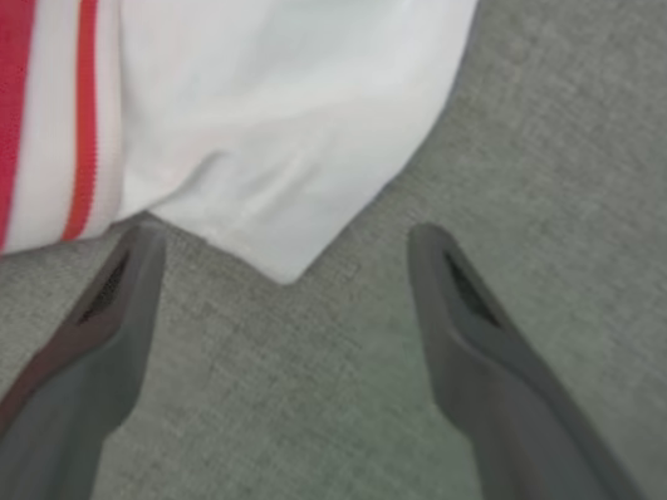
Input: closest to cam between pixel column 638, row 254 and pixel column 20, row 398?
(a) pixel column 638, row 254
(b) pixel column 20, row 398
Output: (b)
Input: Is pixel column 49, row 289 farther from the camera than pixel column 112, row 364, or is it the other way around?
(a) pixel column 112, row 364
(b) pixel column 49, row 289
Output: (b)
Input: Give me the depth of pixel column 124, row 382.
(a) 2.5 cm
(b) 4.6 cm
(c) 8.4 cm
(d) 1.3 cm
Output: (c)
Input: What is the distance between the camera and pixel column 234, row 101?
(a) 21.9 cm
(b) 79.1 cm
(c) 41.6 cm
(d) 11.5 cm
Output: (d)
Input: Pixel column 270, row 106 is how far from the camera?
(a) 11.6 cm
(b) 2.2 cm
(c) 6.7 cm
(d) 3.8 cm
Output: (a)
